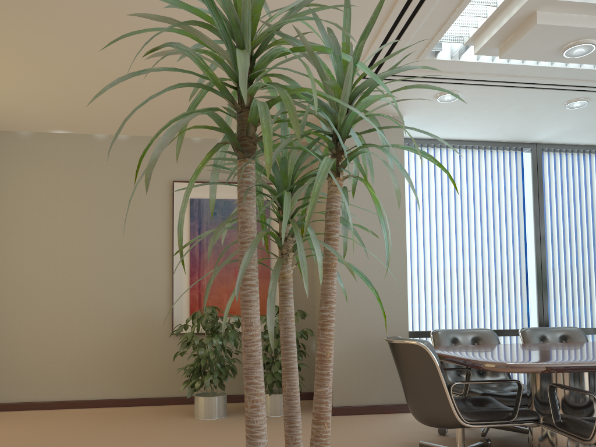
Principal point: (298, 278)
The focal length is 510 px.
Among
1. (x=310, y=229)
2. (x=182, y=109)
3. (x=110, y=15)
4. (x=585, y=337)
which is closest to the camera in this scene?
(x=310, y=229)

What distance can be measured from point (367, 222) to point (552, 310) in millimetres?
2797

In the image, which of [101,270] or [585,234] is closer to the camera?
[101,270]

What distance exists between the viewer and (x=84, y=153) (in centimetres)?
575

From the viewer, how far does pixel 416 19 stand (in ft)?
11.6

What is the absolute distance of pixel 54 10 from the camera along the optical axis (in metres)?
3.40

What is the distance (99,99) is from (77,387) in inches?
119

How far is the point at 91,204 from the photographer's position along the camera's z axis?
5727 mm

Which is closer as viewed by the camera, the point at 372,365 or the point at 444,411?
the point at 444,411

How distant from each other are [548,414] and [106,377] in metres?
4.45

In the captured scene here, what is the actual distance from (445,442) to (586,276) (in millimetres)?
3642

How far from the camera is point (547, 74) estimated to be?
14.5 ft

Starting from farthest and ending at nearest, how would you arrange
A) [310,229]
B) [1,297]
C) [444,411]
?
1. [1,297]
2. [444,411]
3. [310,229]

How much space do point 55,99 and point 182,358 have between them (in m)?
2.92

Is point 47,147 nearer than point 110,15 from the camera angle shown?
No

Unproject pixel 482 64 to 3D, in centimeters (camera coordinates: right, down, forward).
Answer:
(151, -175, 421)

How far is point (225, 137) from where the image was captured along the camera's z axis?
4.60ft

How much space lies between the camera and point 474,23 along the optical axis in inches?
145

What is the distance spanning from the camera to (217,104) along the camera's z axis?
16.4 feet

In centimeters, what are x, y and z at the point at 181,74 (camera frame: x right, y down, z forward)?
(-98, -172, 435)

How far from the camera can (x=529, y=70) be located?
4336 mm

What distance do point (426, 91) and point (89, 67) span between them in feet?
9.65

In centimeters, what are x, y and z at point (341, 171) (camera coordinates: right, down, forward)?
(11, -27, 128)
